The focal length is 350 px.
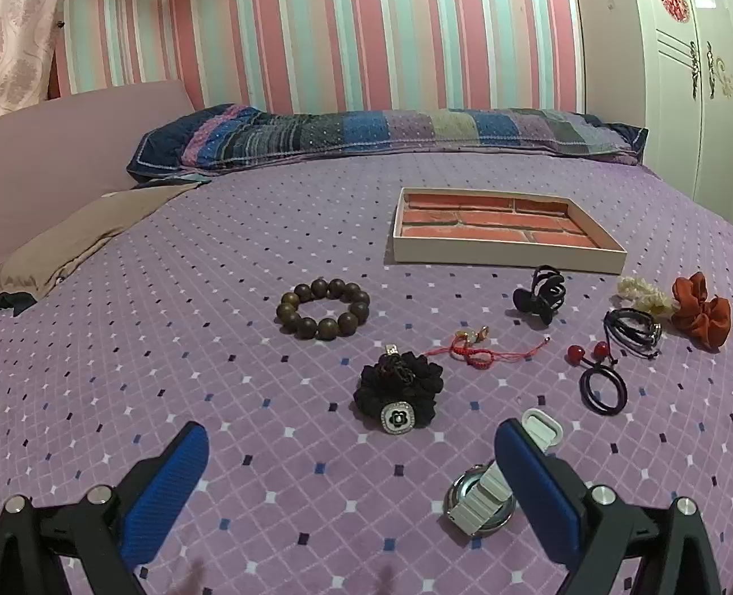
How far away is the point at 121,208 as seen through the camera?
0.850m

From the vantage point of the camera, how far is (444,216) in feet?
1.915

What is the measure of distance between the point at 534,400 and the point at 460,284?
0.183 meters

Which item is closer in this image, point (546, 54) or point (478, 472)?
point (478, 472)

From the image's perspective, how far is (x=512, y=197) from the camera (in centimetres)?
60.1

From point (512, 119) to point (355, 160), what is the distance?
0.659 m

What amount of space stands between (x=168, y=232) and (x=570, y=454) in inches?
31.14

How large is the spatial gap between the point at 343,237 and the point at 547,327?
1.100 ft

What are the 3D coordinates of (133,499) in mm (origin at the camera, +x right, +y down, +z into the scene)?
(-55, 47, 59)

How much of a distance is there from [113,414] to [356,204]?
567 mm

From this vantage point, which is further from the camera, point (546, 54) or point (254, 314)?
point (546, 54)

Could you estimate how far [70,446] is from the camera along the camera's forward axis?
0.209 meters

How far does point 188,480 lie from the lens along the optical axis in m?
0.084

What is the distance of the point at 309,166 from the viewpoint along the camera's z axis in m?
1.110

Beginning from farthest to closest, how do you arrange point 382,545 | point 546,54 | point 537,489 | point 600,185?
point 546,54 > point 600,185 > point 382,545 > point 537,489

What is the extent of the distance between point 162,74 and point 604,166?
2304 mm

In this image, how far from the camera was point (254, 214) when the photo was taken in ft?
2.306

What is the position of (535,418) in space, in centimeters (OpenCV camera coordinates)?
(10.1, 7.0, 18.2)

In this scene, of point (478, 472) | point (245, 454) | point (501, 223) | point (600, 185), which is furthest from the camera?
point (600, 185)

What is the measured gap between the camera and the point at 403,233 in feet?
1.731

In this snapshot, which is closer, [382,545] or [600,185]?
[382,545]

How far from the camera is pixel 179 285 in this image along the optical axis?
0.442 m

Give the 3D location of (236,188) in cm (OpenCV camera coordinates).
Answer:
(-37.8, -32.7, 94.6)
